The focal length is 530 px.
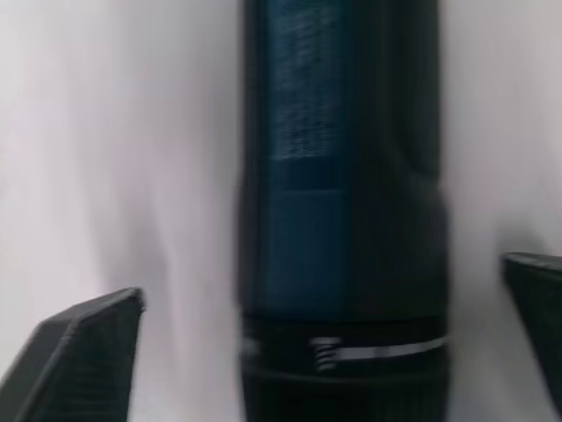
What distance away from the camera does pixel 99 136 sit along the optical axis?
5.29 inches

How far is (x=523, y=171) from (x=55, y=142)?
4.47 inches

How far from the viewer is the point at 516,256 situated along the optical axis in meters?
0.096

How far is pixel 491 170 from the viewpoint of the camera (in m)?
0.106

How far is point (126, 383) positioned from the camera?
0.095m

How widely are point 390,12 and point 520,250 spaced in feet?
0.173

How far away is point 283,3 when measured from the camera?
0.285 feet

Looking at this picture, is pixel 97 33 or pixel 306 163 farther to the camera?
pixel 97 33

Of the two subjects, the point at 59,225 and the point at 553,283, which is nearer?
the point at 553,283

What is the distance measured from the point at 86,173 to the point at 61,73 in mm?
28

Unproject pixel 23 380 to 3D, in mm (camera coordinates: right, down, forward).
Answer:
(-34, 22, 67)

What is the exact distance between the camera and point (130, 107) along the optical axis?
0.132m

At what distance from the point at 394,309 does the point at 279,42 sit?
48mm

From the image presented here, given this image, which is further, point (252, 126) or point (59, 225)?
point (59, 225)

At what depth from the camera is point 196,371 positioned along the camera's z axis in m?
0.117

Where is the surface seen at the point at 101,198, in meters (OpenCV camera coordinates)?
(-0.045, -0.003, 0.133)

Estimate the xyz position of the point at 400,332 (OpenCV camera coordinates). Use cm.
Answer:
(2.1, 2.1, 8.9)

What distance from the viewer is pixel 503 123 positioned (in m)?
0.107

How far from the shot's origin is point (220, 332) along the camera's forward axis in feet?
0.384

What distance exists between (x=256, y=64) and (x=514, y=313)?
69 mm

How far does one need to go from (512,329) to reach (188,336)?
70mm
